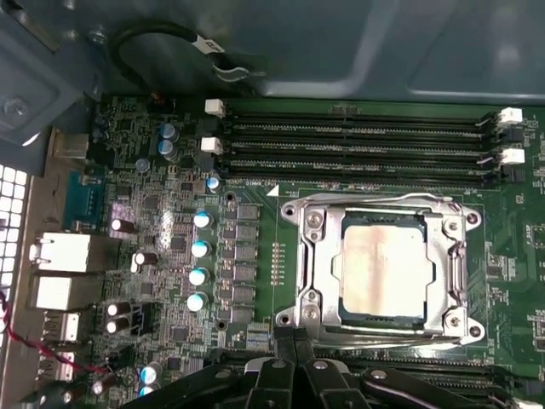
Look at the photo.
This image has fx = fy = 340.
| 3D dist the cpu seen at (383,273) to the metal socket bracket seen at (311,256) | 3.6 cm. |
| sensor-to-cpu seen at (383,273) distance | 16.4 cm. |
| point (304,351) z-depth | 12.9 cm. |
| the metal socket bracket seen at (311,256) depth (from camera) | 17.0 cm. |
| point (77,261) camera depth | 15.0 cm. |
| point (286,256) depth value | 17.5 cm. |
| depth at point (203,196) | 18.2 cm. |
